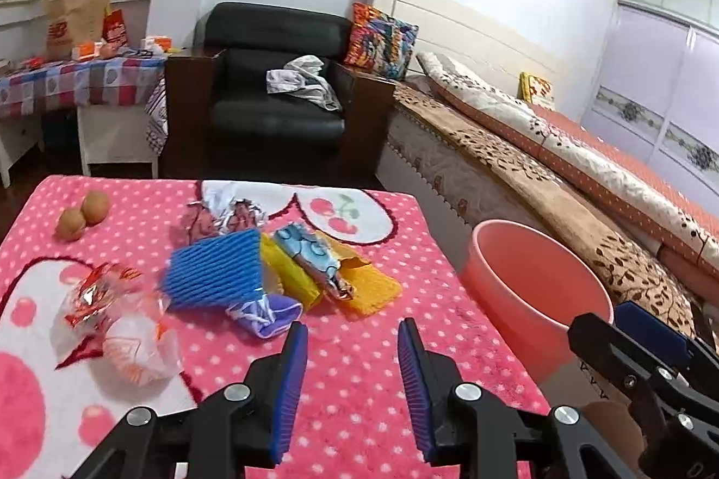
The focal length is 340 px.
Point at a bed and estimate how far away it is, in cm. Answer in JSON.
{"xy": [596, 167], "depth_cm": 74.3}
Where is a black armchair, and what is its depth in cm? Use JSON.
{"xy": [243, 75], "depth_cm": 135.2}
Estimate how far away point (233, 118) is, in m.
1.14
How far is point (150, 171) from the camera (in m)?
1.25
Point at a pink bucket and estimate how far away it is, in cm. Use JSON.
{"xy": [531, 287], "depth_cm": 47.5}
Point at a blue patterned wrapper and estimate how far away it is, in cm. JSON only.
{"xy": [310, 254], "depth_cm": 28.9}
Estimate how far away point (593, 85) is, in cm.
227.8
